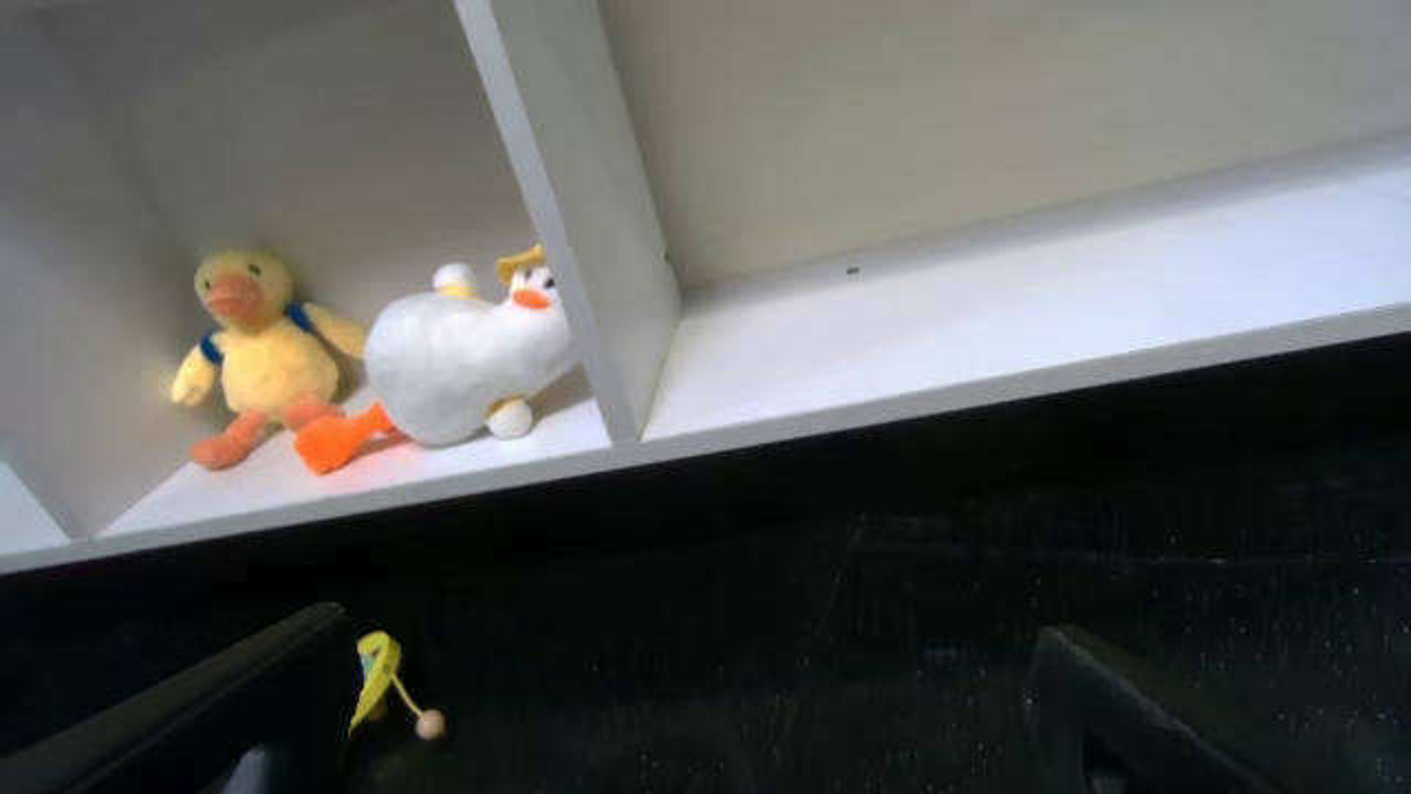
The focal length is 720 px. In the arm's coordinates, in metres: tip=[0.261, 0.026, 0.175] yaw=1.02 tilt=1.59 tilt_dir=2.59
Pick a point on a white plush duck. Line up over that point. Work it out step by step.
White plush duck: pixel (464, 356)
Where the gripper would land: below the picture
Error right in the picture ≈ -0.130 m
Error up in the picture ≈ 0.236 m
Picture right, in the arm's axes = (cos(yaw), sin(yaw)) = (cos(1.02), sin(1.02)) = (0.523, 0.852)
Picture up, in the arm's axes = (-sin(yaw), cos(yaw)) = (-0.852, 0.523)
Move = error right × picture right + error up × picture up = -0.130 × (0.523, 0.852) + 0.236 × (-0.852, 0.523) = (-0.269, 0.013) m
New position = tip + move = (0.261, 0.026) + (-0.269, 0.013) = (-0.008, 0.039) m
Distance to move = √((-0.269)² + 0.013²) = 0.269 m
Already lined up (within 0.02 m)? 0.269 ≥ 0.02, so no
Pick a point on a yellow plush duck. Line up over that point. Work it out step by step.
Yellow plush duck: pixel (267, 353)
Where the gripper would land: below the picture
Error right in the picture ≈ -0.283 m
Error up in the picture ≈ 0.318 m
Picture right, in the arm's axes = (cos(yaw), sin(yaw)) = (cos(1.02), sin(1.02)) = (0.523, 0.852)
Picture up, in the arm's axes = (-sin(yaw), cos(yaw)) = (-0.852, 0.523)
Move = error right × picture right + error up × picture up = -0.283 × (0.523, 0.852) + 0.318 × (-0.852, 0.523) = (-0.419, -0.075) m
New position = tip + move = (0.261, 0.026) + (-0.419, -0.075) = (-0.158, -0.049) m
Distance to move = √((-0.419)² + (-0.075)²) = 0.426 m
Already lined up (within 0.02 m)? 0.426 ≥ 0.02, so no
